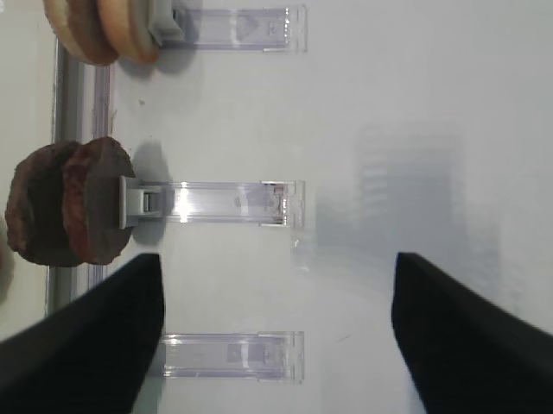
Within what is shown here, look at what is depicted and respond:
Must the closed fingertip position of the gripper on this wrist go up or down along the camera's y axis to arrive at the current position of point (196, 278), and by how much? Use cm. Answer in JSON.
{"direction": "down", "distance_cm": 4.5}

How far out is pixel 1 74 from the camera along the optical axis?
358 millimetres

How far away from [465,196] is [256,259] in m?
0.179

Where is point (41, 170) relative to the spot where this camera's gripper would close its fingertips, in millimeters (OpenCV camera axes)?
(-155, -40, 156)

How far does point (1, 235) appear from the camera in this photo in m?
0.355

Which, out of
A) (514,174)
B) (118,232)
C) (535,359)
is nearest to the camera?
(535,359)

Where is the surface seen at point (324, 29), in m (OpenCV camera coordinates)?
(0.038, -0.137, 0.353)

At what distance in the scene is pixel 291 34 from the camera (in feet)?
1.160

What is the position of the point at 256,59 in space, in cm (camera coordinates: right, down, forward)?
(-1.9, -11.2, 35.4)

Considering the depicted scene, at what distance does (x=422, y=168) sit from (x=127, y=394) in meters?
0.302

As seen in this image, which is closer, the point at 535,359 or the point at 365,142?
the point at 535,359

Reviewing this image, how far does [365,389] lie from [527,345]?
30.6 cm

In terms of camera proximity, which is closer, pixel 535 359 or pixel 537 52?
pixel 535 359

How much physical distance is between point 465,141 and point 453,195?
45mm

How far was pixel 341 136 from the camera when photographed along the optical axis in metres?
0.351

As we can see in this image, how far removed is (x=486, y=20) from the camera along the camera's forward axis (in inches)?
13.74

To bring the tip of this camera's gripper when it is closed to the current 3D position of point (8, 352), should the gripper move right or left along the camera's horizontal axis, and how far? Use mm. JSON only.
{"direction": "left", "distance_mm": 44}

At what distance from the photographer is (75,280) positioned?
35.5 centimetres

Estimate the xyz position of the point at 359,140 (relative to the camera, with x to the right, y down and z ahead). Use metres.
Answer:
(0.066, -0.044, 0.350)

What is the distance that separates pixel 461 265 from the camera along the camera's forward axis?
1.137 ft

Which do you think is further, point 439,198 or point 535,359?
point 439,198

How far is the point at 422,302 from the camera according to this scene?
0.329 feet

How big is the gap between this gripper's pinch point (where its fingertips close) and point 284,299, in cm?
23.5

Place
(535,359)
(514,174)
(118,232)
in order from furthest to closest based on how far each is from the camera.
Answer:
(514,174)
(118,232)
(535,359)

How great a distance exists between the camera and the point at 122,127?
1.171 feet

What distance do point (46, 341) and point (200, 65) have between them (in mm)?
313

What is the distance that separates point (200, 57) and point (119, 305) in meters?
0.300
